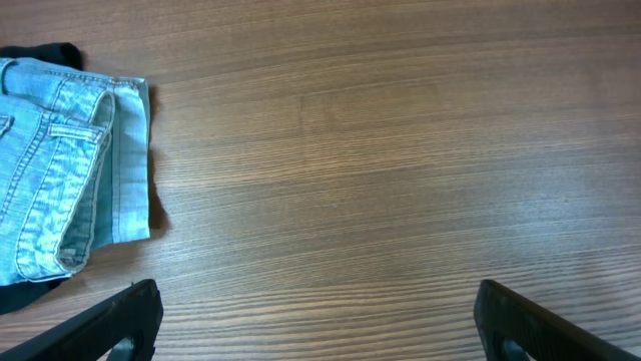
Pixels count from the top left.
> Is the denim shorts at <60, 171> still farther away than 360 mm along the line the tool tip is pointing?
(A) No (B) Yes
(A)
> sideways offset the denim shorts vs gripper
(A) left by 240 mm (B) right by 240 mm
(A)
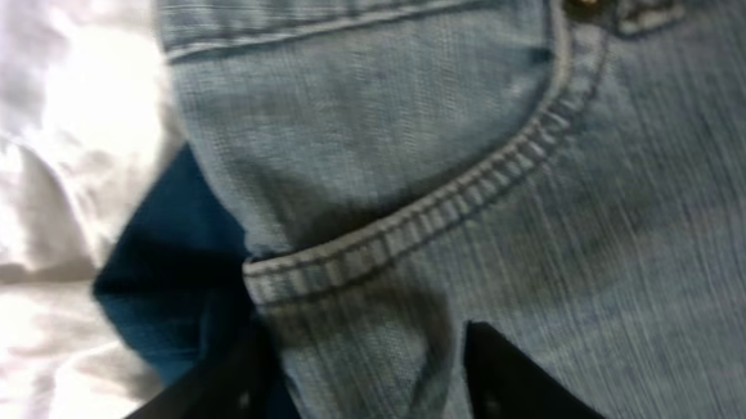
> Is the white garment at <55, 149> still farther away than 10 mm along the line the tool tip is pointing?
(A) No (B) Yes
(B)
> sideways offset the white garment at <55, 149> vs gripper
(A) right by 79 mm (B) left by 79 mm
(B)
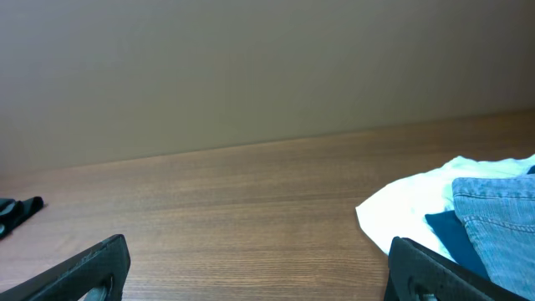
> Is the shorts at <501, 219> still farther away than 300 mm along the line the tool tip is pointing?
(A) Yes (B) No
(B)
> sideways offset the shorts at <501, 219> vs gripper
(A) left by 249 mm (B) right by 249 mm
(B)
